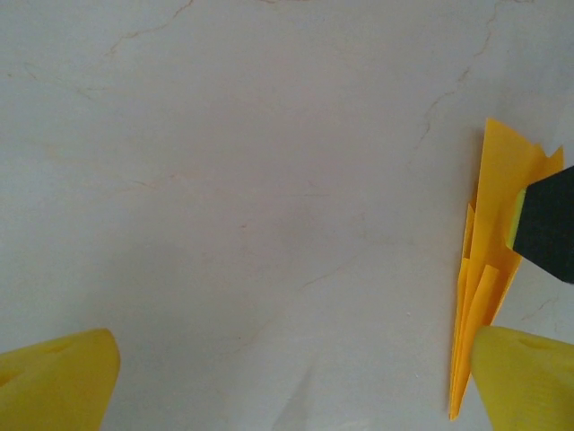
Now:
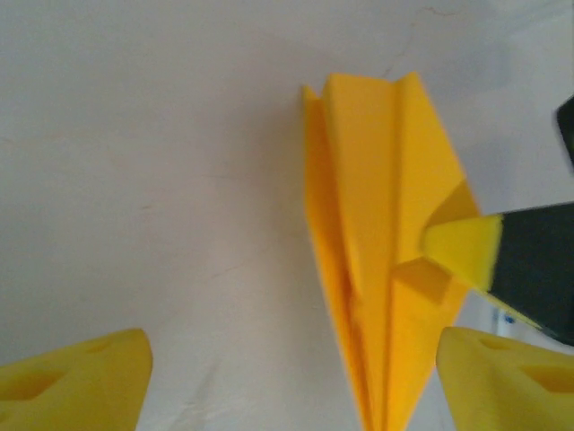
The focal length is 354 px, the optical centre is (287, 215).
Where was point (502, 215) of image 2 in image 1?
moved
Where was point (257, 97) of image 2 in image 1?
[333, 120]
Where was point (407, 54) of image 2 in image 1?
[488, 51]
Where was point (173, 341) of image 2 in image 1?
[273, 342]
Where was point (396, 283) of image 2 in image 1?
[487, 284]
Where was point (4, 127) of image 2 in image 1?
[139, 172]
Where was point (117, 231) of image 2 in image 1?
[222, 247]
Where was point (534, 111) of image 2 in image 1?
out of view
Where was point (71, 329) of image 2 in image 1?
[192, 329]
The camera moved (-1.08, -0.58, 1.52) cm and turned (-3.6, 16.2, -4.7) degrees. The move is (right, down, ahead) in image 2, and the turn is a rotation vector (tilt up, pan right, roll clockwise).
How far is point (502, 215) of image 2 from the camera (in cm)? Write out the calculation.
Same point in image 1: it moved, so can't triangulate
Estimated depth: about 15.1 cm
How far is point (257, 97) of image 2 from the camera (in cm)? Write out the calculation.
Same point in image 1: (333, 120)
Lens distortion: small
With the camera's turn undone = (333, 120) rotated by (3.6, -16.2, 4.7) degrees = (241, 96)
Disparity in x = 241 - 257 = -16 px
Pixels from centre = 241 - 287 = -46 px
Depth = (focal length * move right - pixels from centre * move ahead) / disparity = (354 * (-1.08) - (-46) * 1.52) / (-16) = (-382.32 - (-69.92)) / (-16) = -312.4 / (-16) = 19.5 cm
